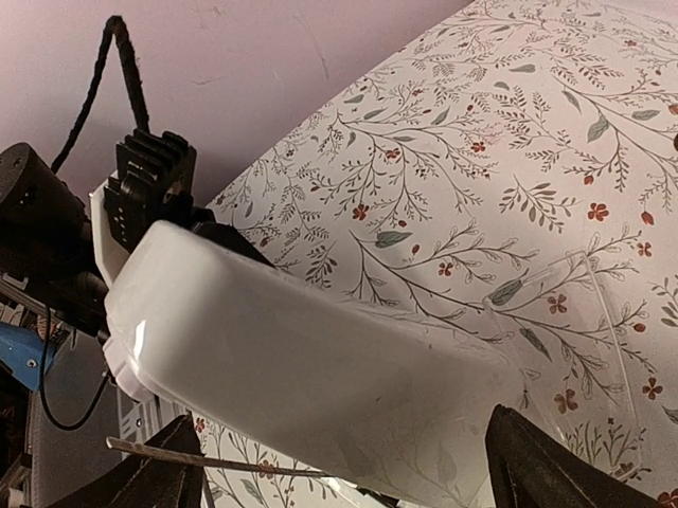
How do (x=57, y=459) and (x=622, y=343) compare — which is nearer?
(x=622, y=343)

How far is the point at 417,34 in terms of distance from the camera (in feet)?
1.826

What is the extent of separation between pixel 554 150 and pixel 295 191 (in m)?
0.278

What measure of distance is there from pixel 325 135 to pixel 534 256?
1.005 ft

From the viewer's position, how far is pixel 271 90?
524 mm

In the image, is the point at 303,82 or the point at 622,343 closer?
the point at 622,343

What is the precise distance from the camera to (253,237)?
1.325 ft

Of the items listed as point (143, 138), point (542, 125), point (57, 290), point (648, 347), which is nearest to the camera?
point (143, 138)

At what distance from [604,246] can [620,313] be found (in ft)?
0.164

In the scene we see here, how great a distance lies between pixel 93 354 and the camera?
47.2 centimetres

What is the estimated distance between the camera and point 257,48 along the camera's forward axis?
474 millimetres

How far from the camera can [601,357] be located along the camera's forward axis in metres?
0.169

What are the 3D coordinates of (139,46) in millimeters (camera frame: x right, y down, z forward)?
(-283, -290, 396)

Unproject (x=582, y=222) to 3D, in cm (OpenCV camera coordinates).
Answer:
(17.2, -2.1, 21.7)

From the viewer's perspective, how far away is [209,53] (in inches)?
17.68

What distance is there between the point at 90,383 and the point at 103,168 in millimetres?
334

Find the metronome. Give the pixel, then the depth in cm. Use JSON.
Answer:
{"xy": [297, 360], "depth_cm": 6.6}

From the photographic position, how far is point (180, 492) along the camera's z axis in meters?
0.077
